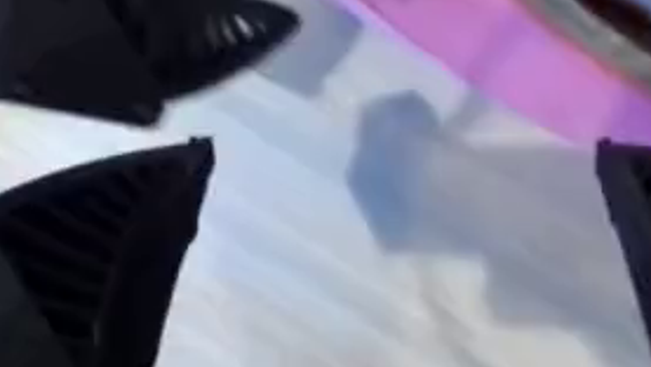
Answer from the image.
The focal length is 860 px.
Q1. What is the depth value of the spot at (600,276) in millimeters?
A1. Maybe 334 millimeters.

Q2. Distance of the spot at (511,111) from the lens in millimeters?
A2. Roughly 331 millimeters.

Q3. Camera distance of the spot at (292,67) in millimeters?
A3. That's 356 millimeters.

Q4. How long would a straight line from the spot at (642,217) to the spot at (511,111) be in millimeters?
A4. Estimated: 182 millimeters.

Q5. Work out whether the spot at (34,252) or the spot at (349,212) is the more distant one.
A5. The spot at (349,212).

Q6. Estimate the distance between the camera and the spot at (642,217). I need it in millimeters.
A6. Estimated at 153 millimeters.

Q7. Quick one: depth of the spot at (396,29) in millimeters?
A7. Estimated at 322 millimeters.

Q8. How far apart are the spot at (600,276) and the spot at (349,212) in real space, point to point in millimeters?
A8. Roughly 104 millimeters.

